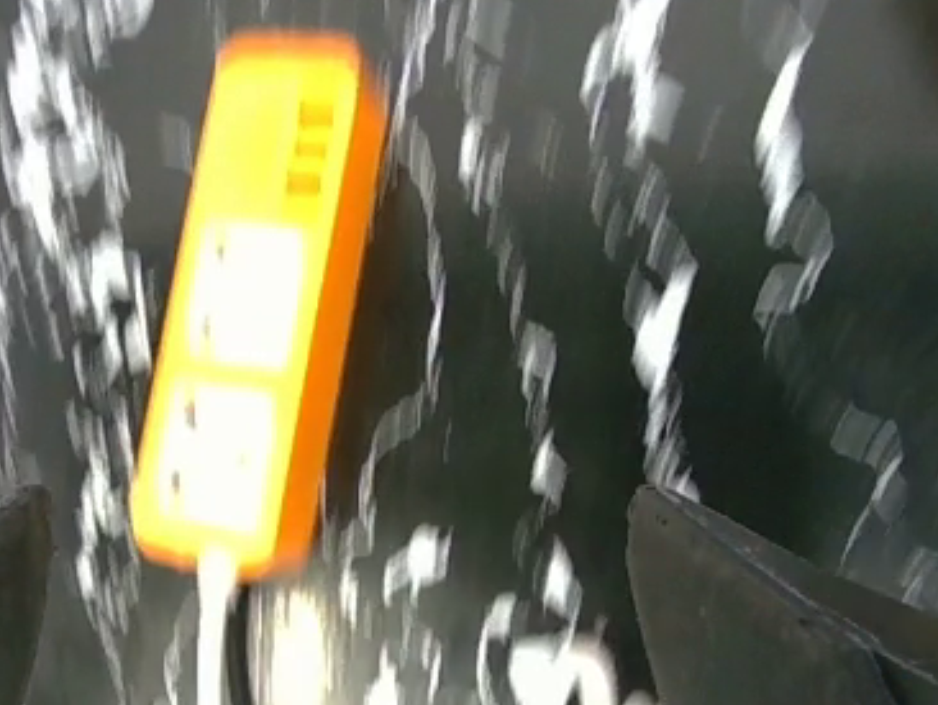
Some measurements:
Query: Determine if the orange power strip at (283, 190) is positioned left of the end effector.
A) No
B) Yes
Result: B
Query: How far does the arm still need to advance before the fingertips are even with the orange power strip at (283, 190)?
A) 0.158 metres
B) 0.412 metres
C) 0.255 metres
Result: A
